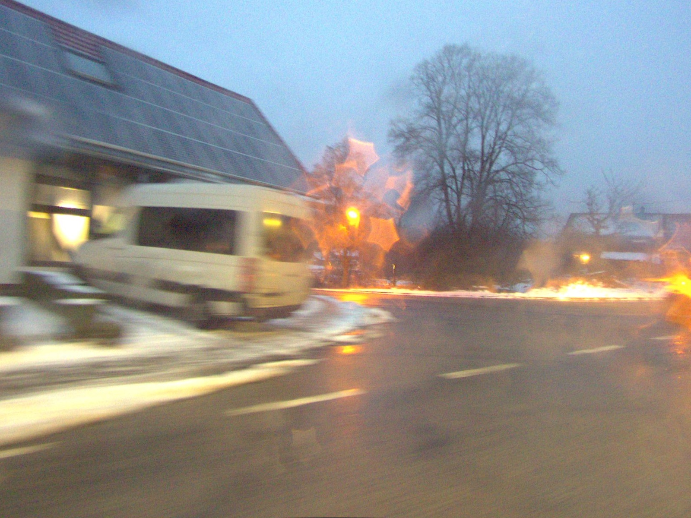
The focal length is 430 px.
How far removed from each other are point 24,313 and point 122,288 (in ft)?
6.02

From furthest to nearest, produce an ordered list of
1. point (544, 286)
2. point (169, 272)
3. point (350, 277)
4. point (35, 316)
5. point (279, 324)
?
point (350, 277) > point (544, 286) > point (279, 324) > point (169, 272) > point (35, 316)

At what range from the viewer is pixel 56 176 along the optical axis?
33.4ft

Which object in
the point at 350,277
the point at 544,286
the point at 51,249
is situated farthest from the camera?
the point at 350,277

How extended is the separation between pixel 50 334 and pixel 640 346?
9449 mm

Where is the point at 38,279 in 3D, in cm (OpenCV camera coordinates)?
(-563, 36, 766)

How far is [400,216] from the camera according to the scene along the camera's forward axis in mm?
61116

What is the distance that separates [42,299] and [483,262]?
26.6m

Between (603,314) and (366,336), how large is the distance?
814 centimetres

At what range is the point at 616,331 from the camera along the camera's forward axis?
9.43 meters

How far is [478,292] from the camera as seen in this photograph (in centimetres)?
2541

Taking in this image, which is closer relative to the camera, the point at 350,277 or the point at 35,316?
the point at 35,316

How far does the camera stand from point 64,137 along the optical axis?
9704 mm

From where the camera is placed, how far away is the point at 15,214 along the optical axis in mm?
9639

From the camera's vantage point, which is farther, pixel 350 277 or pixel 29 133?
pixel 350 277

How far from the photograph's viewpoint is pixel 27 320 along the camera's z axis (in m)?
6.50

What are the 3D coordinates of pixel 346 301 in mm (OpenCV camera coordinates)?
(26, 1438, 14854)

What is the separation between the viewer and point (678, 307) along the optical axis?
1249cm

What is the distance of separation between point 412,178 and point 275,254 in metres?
32.4

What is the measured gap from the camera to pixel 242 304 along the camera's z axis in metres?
7.15

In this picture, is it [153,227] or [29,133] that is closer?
[153,227]

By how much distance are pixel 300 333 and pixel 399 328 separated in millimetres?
2469

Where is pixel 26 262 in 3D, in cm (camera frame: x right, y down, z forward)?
(-749, 7, 983)
